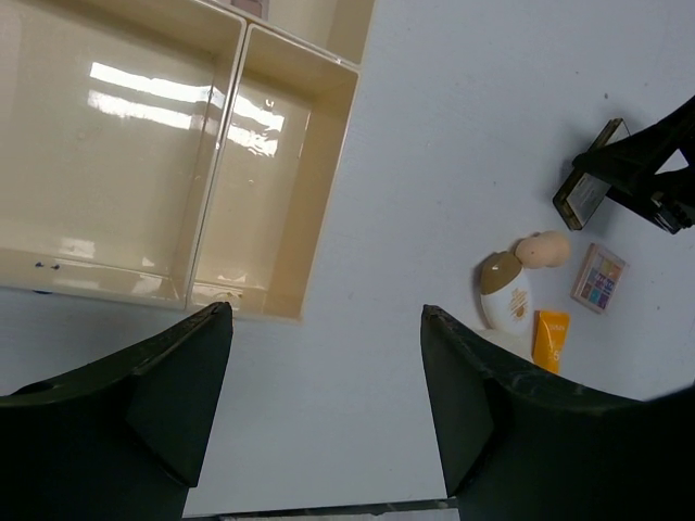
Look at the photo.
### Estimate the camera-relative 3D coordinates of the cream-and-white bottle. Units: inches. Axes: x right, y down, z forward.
6.5, 0.9, 16.6

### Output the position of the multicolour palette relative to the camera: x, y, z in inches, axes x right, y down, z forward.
12.8, 0.2, 20.4

